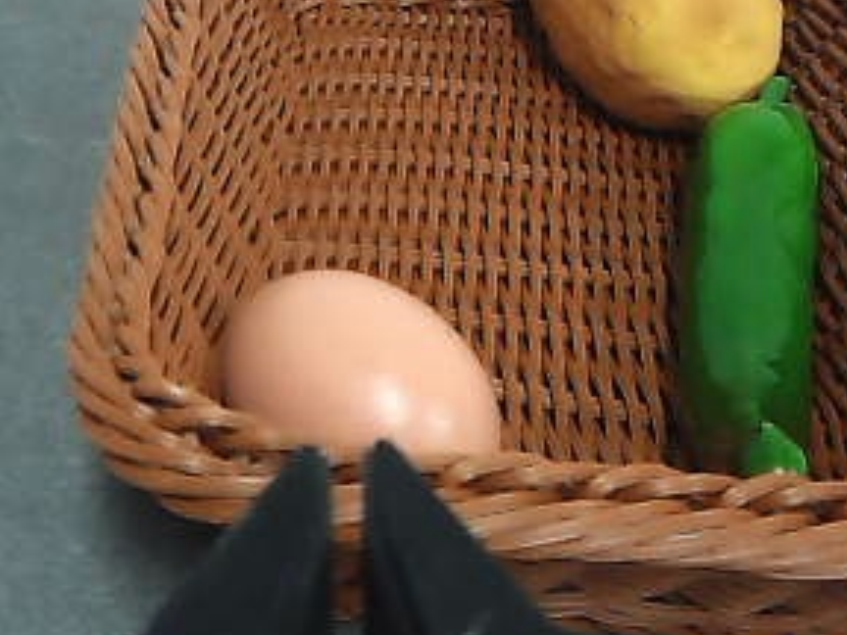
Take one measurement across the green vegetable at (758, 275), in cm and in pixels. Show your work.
Actual span: about 3.0 cm
Opposite edges: (677, 274), (815, 277)
Span in pixels = sqrt((815 - 677)^2 + (277 - 274)^2) = 138 px
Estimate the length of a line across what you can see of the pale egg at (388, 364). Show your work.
Actual span: about 4.8 cm
Opposite edges: (224, 359), (482, 367)
Span in pixels = sqrt((482 - 224)^2 + (367 - 359)^2) = 258 px
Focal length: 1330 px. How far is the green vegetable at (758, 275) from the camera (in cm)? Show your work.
Depth = focal length * actual span / span in pixels = 1330 * 3.0 / 138 = 28.9 cm
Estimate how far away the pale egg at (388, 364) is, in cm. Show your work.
Depth = focal length * actual span / span in pixels = 1330 * 4.8 / 258 = 24.7 cm
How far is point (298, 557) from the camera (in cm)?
9.9
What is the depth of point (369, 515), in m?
0.109
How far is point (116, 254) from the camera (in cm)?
23.2
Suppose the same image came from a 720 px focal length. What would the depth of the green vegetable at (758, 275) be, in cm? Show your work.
Depth = focal length * actual span / span in pixels = 720 * 3.0 / 138 = 15.7 cm
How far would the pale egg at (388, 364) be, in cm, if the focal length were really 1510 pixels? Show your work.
Depth = focal length * actual span / span in pixels = 1510 * 4.8 / 258 = 28.1 cm
